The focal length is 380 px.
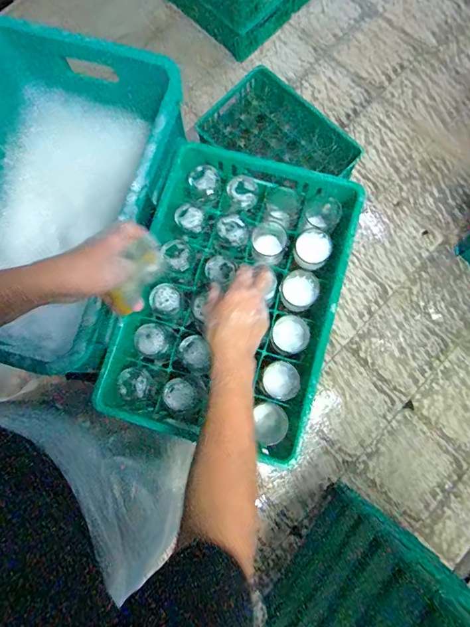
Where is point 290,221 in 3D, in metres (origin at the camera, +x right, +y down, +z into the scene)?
(0.102, -0.169, 0.700)

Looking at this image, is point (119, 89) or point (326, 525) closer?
point (119, 89)

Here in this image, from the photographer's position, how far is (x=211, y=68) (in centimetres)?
174.7

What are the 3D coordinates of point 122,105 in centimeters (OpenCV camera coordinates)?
(-21.2, -39.0, 71.7)

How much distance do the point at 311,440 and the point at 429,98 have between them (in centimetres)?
157.9

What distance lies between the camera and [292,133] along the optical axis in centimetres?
137.1

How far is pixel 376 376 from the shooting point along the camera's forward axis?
1.362 metres

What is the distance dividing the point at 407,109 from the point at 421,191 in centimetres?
42.6

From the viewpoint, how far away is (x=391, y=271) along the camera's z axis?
1468mm

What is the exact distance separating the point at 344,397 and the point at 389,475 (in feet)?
0.959

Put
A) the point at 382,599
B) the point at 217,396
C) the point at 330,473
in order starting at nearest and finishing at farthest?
the point at 217,396
the point at 382,599
the point at 330,473

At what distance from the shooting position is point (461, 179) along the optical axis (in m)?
1.628

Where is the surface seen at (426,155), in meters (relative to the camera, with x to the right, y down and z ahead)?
(0.826, -0.683, 1.643)

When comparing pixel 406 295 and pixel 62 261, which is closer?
pixel 62 261

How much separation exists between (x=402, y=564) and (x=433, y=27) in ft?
7.276

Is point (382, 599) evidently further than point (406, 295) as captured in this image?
No

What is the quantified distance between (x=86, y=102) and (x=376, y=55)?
1.611 metres

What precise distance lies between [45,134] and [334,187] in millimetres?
552

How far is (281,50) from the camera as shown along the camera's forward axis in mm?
1687

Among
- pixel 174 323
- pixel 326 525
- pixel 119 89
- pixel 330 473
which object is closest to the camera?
pixel 174 323

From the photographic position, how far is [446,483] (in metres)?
1.265

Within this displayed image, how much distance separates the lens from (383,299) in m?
1.428

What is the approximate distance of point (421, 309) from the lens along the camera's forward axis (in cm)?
141.5
